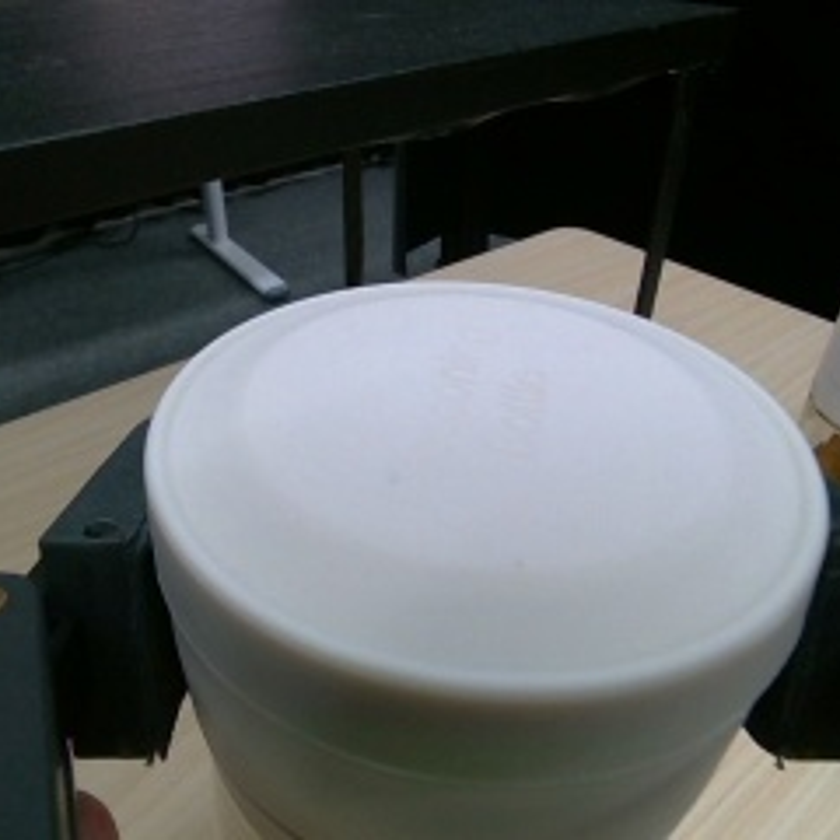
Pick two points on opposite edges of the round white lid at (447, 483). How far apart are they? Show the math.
Physical span ≈ 6.2 cm
Edge pixels: (147, 469), (821, 502)
Span in pixels = sqrt((821 - 147)^2 + (502 - 469)^2) = 675 px
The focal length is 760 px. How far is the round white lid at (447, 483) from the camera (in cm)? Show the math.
Distance from the camera = focal length * physical span / span in pixels = 760 * 6.2 / 675 = 7.0 cm
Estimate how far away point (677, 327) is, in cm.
54.3
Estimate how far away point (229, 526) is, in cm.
6.4
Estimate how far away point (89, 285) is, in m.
1.985
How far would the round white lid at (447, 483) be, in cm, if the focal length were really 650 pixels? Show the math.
Distance from the camera = focal length * physical span / span in pixels = 650 * 6.2 / 675 = 6.0 cm
